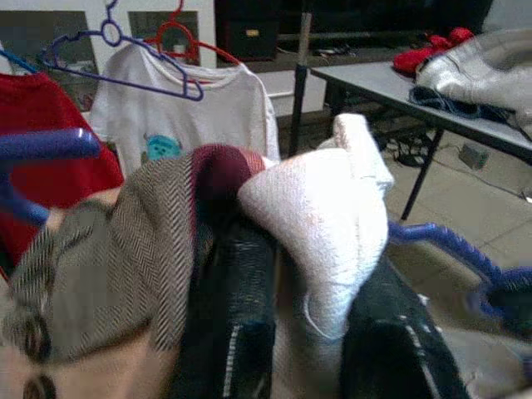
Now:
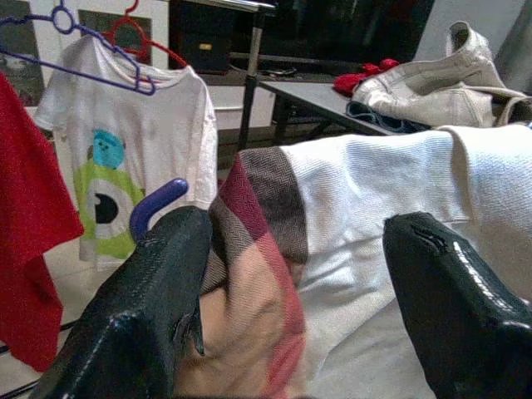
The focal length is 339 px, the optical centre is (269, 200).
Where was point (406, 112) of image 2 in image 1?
[484, 96]
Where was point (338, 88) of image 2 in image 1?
[399, 68]
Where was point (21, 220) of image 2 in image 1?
hidden
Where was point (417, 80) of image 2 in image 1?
[498, 53]
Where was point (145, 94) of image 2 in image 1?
[193, 99]
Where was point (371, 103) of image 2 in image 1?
[439, 86]
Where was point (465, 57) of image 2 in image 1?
out of view
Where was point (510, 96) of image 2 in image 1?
out of view
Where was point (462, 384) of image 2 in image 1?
on the gripper
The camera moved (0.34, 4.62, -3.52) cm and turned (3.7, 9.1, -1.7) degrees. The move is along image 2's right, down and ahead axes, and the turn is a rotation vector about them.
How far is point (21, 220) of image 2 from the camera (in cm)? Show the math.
In image 1: hidden, so can't triangulate
Estimated depth ≈ 51.0 cm
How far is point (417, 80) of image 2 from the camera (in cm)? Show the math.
In image 1: (498, 53)
Lens distortion: small
Corrected for the turn = (498, 53) rotated by (-3.7, -9.1, 1.7) degrees = (426, 95)
Parallax in y = 95 - 80 = 15 px
Pixels from centre = 95 - 200 = -105 px
Depth = (focal length × move down - pixels from centre × move ahead) / parallax = (339 × 4.62 - (-105) × (-3.52)) / 15 = (1566.18 - 369.6) / 15 = 1196.58 / 15 = 79.8 cm
